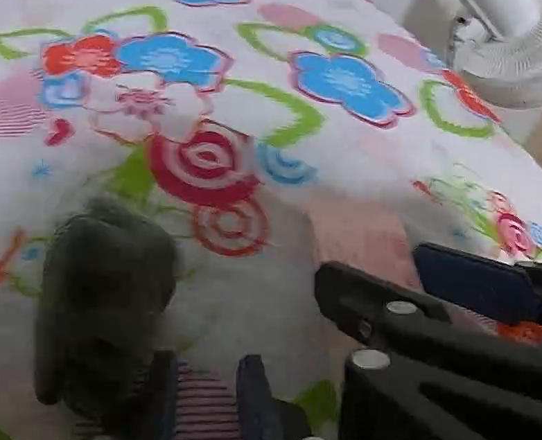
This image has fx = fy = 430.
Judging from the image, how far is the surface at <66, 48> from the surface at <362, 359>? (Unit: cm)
About 25.8 cm.
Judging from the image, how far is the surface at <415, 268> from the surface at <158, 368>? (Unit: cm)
About 10.5 cm.
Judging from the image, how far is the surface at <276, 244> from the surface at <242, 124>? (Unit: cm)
About 7.4 cm.
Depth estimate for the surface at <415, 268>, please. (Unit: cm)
15.9 cm, roughly.
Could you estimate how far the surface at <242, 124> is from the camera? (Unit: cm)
The surface at <242, 124> sits about 20.9 cm away.
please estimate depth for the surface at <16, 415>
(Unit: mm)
It's about 102 mm away.
